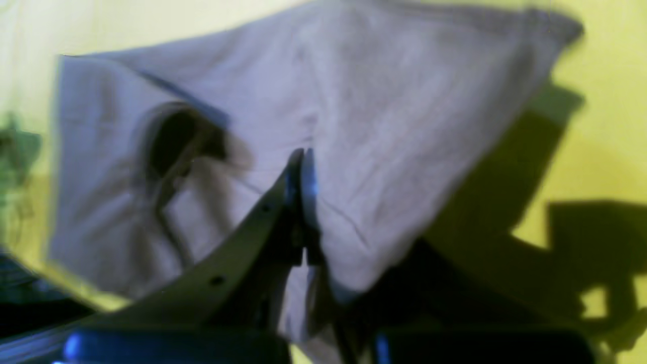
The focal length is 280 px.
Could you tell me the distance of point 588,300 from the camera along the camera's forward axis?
126 millimetres

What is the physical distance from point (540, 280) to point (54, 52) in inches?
16.91

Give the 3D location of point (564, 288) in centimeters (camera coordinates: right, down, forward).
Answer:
(11.4, 5.0, 12.9)

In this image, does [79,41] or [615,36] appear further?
[79,41]

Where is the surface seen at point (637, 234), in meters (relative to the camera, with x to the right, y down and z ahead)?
(0.139, 0.023, 0.120)

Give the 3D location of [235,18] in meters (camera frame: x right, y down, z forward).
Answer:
(-0.063, -0.116, 0.195)

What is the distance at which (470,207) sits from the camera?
0.143m

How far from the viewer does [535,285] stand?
0.133m

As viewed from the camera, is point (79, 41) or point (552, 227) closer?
point (552, 227)

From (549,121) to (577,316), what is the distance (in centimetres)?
9.3

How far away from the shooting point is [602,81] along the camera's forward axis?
12.5 centimetres

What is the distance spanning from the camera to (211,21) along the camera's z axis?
0.667 ft

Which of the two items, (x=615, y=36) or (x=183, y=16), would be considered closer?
(x=615, y=36)

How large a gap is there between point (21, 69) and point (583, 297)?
50.2cm

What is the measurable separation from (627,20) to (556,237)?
0.340 feet

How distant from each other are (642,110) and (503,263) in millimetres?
91

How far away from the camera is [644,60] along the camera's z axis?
12.0cm

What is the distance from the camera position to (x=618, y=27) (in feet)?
0.404

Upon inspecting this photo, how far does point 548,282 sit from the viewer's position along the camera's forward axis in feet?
0.431

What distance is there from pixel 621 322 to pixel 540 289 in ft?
0.109

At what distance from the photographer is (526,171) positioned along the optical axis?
13.5 centimetres
